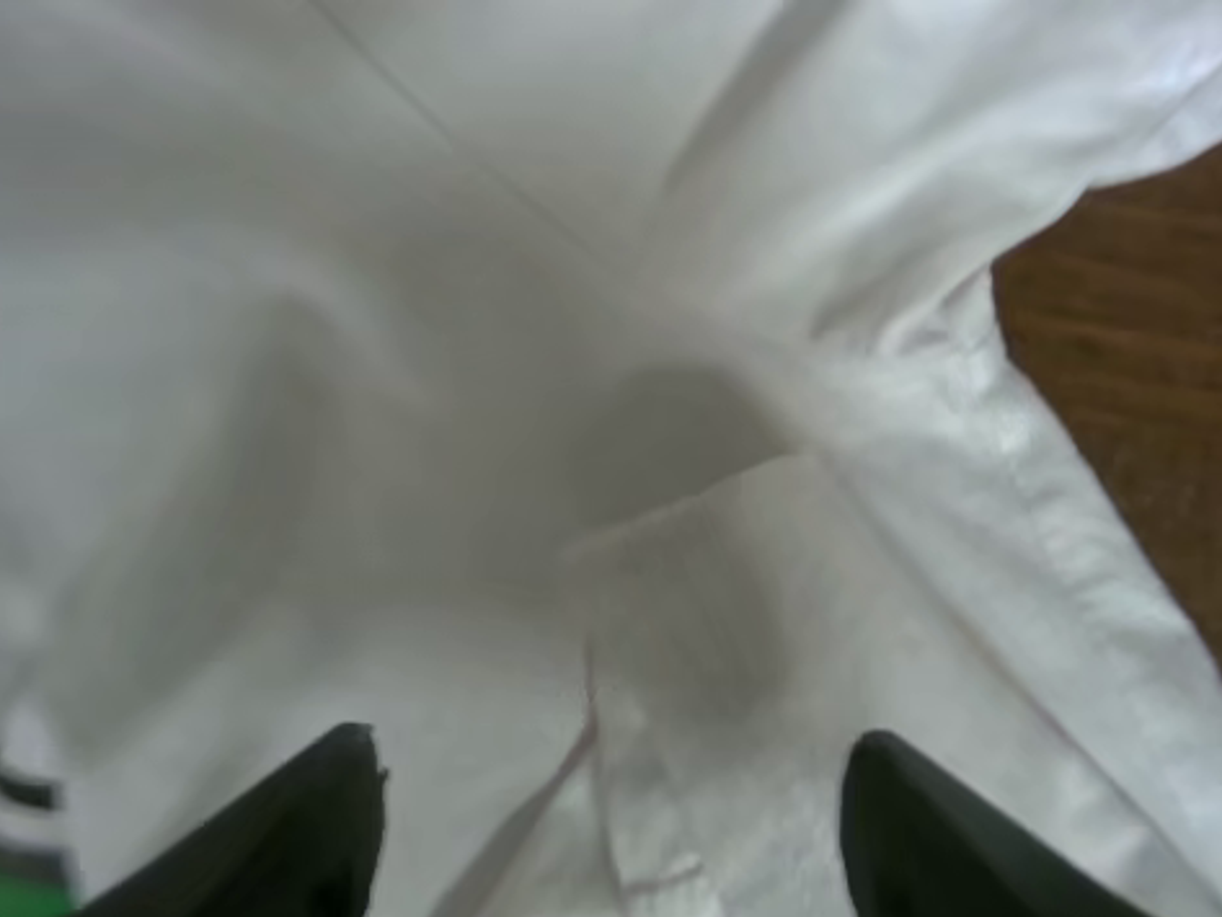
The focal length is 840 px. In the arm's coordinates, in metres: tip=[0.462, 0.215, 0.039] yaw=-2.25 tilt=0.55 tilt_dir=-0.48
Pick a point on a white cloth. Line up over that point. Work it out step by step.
White cloth: at (311, 293)
Going straight down, the gripper lands at: (645, 697)
Error right in the image ≈ -0.064 m
Error up in the image ≈ 0.073 m
Image right, in the arm's axes = (cos(yaw), sin(yaw)) = (cos(-2.25), sin(-2.25)) = (-0.628, -0.778)
Image up, in the arm's axes = (-sin(yaw), cos(yaw)) = (0.778, -0.628)
Move = error right * image right + error up * image up = -0.064 * (-0.628, -0.778) + 0.073 * (0.778, -0.628) = (0.097, 0.004) m
Goal = tip + move = (0.462, 0.215) + (0.097, 0.004) = (0.559, 0.219) m
Length of the move = sqrt(0.097^2 + 0.004^2) = 0.097 m
Already lined up (within 0.02 m)? 0.097 >= 0.02, so no
